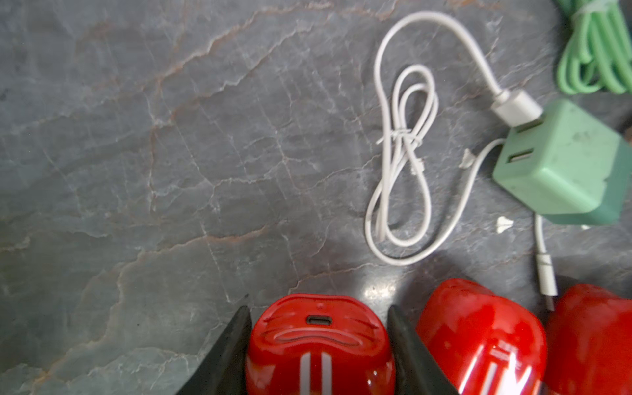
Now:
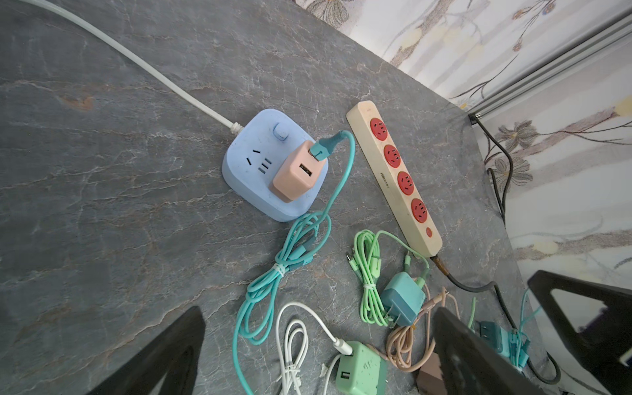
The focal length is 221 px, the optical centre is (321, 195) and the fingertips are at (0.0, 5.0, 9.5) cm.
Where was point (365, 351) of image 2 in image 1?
[579, 114]
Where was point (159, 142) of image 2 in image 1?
out of view
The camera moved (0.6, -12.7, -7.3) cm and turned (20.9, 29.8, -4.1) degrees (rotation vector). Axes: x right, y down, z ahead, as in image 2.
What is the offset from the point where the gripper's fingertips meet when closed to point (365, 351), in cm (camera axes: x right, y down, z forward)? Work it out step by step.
Match in image 1: (579, 114)
Lens distortion: small, but non-square pixels can throw off triangulation
Depth by eye ≈ 21.9 cm
Right of the camera ≈ 4.4 cm
Down from the camera ≈ 14.5 cm
From the fingertips = (right, down, depth) - fingertips = (4.4, 14.5, 21.9) - (0.0, 5.0, 9.5) = (4.4, 9.5, 12.4) cm
Between the fingers? no
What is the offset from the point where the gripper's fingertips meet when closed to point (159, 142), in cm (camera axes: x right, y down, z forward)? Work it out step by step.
Match in image 1: out of view, so can't triangulate
Depth by eye ≈ 19.7 cm
Right of the camera ≈ -14.4 cm
Down from the camera ≈ -4.4 cm
From the fingertips = (right, down, depth) - fingertips = (-14.4, -4.4, 19.7) - (0.0, 5.0, 9.5) = (-14.4, -9.4, 10.2) cm
Between the fingers? no
